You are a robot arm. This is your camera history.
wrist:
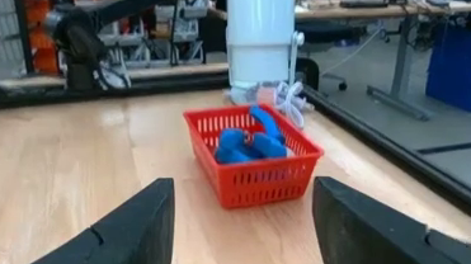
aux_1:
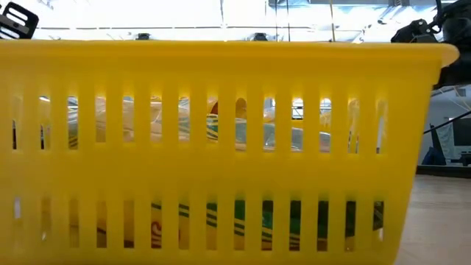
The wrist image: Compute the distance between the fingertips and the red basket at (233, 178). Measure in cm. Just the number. 28.6
